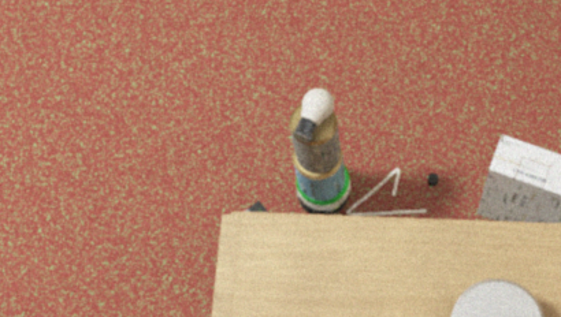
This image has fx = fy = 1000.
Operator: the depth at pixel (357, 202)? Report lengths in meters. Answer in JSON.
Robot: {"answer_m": 1.63}
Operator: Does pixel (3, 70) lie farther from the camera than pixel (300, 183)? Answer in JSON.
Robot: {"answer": true}
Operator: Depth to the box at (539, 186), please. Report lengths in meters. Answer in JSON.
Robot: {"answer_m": 1.40}
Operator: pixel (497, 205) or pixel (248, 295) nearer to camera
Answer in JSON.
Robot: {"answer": "pixel (248, 295)"}
